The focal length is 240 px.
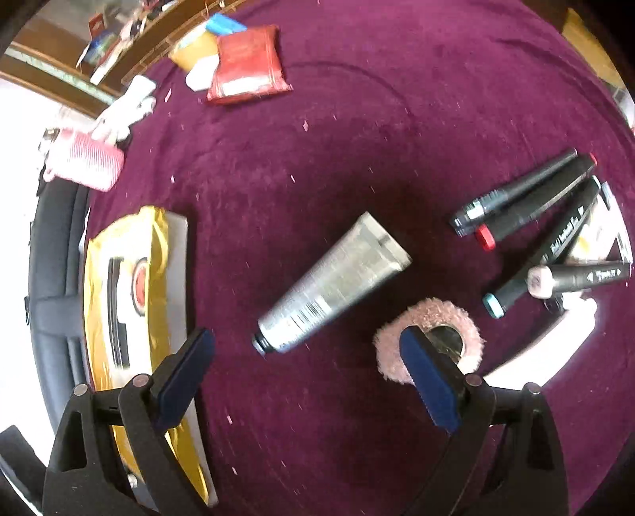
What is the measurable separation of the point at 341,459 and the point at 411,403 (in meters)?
0.070

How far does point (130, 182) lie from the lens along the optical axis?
0.291 meters

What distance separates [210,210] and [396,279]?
0.166 metres

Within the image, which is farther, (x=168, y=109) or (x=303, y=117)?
(x=168, y=109)

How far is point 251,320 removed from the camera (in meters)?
0.177

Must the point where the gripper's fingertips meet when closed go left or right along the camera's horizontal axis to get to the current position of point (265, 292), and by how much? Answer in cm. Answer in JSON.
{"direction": "left", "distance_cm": 3.1}

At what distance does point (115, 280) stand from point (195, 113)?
0.236m

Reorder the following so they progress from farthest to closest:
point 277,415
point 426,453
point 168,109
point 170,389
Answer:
point 168,109, point 277,415, point 426,453, point 170,389

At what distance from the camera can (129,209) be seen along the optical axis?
0.278 meters

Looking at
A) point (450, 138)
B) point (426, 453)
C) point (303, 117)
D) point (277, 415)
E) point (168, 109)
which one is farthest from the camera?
point (168, 109)

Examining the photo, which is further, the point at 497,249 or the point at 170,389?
the point at 497,249

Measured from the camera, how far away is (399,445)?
0.124 m

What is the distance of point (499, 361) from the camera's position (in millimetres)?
109

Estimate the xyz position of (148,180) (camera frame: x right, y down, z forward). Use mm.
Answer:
(-210, -108, 266)

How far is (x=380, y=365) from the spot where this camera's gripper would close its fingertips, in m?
0.054

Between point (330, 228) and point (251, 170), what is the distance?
0.297ft

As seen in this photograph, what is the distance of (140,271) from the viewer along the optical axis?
213 millimetres

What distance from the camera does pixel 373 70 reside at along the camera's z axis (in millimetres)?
168

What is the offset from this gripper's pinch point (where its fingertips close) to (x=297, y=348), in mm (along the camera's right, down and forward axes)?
(-6, 24, 32)

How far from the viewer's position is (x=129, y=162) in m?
0.307

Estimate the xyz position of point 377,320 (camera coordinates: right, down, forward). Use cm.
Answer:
(4.4, 3.7, 14.5)

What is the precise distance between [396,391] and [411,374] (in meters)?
0.055

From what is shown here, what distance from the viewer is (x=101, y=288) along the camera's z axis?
9.52 inches

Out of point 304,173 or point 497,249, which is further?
point 304,173

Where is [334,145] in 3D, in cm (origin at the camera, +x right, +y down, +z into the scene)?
(2.2, -8.8, 17.2)

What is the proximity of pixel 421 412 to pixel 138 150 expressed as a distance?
1.579 ft

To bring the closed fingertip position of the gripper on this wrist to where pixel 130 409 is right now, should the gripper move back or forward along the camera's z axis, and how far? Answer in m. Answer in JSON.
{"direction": "back", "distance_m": 0.080}
